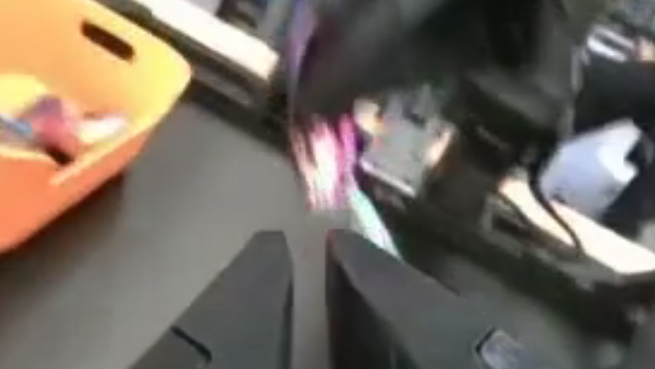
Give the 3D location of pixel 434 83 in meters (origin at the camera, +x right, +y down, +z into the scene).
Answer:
(0.027, -0.026, 0.203)

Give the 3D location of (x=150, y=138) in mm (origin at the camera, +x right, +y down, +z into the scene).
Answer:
(-134, -35, 574)

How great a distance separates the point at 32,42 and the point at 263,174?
7.82 inches

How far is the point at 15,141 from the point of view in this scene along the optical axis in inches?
18.85

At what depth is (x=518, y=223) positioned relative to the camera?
2.281 feet

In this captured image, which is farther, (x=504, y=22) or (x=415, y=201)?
(x=415, y=201)

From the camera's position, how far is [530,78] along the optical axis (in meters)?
0.220

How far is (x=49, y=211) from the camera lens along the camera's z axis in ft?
1.398

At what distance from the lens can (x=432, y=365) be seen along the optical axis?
70 millimetres

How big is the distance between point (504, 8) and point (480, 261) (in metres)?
0.456

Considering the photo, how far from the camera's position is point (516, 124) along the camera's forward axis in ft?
0.737

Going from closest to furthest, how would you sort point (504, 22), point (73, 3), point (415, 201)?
point (504, 22) → point (73, 3) → point (415, 201)

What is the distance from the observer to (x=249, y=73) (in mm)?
709

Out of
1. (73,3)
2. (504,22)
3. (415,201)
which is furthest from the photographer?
(415,201)

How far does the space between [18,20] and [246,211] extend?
0.688ft

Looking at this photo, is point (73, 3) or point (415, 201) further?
point (415, 201)

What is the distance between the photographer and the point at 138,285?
1.448 feet

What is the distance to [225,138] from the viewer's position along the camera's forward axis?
2.039ft

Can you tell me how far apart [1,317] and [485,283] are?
1.215 ft

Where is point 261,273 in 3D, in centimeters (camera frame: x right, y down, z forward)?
(-0.8, 1.0, 9.0)

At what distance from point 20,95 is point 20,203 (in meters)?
0.166

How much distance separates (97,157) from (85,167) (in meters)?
0.012
